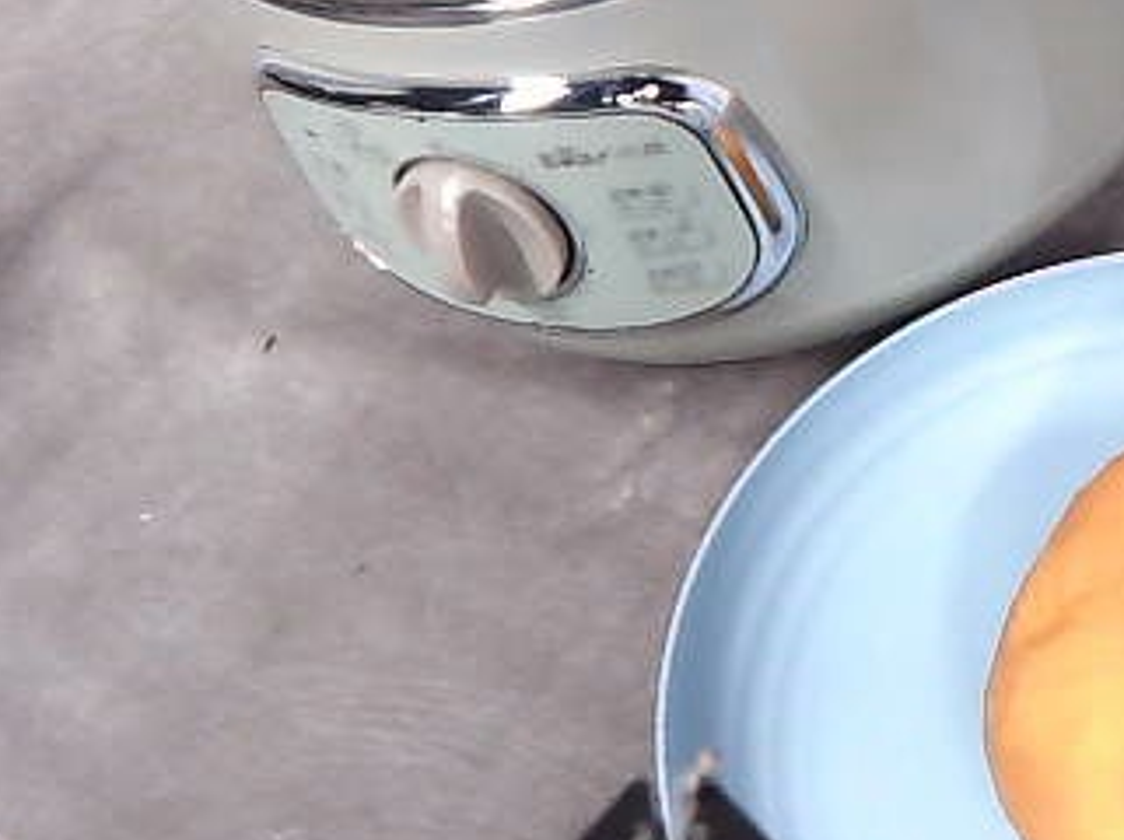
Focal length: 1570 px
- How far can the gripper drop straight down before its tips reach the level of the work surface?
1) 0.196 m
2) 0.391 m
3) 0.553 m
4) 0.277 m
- 1) 0.196 m
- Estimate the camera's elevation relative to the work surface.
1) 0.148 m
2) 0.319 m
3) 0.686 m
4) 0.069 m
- 2) 0.319 m
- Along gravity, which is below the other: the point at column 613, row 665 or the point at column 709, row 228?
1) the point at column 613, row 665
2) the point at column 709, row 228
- 1) the point at column 613, row 665
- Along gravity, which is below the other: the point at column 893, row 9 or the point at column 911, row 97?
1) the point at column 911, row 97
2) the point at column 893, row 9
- 1) the point at column 911, row 97
